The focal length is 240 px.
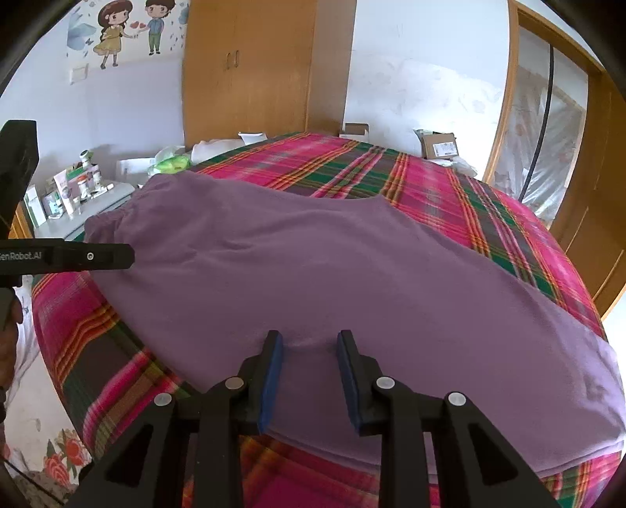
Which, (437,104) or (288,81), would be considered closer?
(288,81)

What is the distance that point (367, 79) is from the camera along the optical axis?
1.07 metres

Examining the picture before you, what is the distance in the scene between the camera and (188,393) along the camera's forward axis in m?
0.10

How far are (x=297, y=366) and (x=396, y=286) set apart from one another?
0.294 feet

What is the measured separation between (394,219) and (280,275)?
5.42 inches

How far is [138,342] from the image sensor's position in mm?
122

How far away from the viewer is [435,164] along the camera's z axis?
544mm

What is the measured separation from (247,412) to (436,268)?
6.86 inches

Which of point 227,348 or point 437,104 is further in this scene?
point 437,104

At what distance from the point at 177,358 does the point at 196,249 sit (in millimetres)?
96

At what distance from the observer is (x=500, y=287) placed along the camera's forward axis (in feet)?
0.54

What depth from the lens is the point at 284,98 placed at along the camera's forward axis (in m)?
0.85

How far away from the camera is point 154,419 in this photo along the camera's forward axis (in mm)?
53

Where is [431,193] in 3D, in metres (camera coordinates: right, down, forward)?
(0.200, -0.134, 0.348)

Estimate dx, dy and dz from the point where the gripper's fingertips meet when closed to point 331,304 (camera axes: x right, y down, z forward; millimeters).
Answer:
(11, -17, 20)

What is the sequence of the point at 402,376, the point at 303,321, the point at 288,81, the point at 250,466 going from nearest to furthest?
the point at 250,466 < the point at 402,376 < the point at 303,321 < the point at 288,81

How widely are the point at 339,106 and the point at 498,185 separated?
1277 mm

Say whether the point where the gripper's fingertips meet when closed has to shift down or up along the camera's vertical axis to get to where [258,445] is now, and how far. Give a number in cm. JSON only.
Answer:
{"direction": "down", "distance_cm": 4.4}

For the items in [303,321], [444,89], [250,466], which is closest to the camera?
[250,466]

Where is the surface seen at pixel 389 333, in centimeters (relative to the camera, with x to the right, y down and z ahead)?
(4.6, 3.5, 13.5)

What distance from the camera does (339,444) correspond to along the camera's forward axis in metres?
0.09

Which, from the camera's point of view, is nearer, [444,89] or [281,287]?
[281,287]

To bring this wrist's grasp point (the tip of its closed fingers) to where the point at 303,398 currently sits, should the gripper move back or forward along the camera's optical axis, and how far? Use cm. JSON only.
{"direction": "back", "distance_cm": 2.2}

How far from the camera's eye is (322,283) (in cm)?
16.1

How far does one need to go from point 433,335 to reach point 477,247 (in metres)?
0.18

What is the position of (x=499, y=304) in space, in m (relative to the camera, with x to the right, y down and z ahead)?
(0.155, 0.025, 0.151)

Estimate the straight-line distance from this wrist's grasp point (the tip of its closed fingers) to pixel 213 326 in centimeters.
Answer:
5.9
